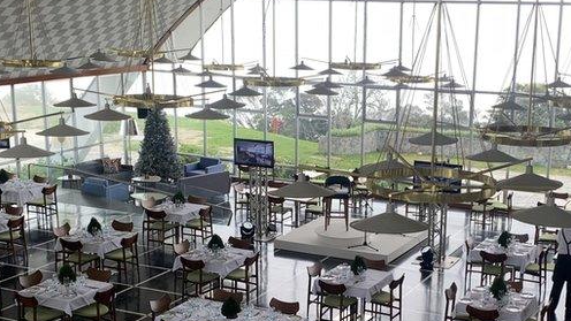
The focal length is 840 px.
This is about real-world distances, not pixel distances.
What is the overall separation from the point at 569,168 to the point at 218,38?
11.1m

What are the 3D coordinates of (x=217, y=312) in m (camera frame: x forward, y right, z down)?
(11.65, -0.93, 2.09)

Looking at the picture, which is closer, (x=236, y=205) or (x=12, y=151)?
(x=12, y=151)

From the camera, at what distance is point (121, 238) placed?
52.0ft

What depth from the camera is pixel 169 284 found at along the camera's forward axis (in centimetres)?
1528

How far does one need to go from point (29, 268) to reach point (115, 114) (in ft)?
12.2

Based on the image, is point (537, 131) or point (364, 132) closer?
point (537, 131)

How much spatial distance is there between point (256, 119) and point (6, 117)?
689 centimetres

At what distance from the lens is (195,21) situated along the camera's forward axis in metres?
25.8

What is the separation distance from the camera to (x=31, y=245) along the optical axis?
17727 millimetres

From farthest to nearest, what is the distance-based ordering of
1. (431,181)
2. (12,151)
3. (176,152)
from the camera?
(176,152) → (12,151) → (431,181)

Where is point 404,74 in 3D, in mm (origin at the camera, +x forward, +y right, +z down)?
(17121, 2438, -1765)

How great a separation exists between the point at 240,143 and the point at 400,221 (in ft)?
38.2

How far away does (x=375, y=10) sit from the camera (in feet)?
75.0

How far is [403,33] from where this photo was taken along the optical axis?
74.1ft

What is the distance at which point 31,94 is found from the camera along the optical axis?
24.1 metres

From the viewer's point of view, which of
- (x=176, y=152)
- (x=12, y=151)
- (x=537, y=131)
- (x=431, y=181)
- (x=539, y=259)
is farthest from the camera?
(x=176, y=152)

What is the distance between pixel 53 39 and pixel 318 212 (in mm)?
7855

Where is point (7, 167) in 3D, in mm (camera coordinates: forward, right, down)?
(23636, -7493, 203)

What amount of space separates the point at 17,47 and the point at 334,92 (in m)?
7.71

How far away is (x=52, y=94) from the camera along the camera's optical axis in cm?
2470

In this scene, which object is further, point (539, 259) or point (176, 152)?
point (176, 152)

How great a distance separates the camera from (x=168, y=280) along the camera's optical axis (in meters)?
15.5
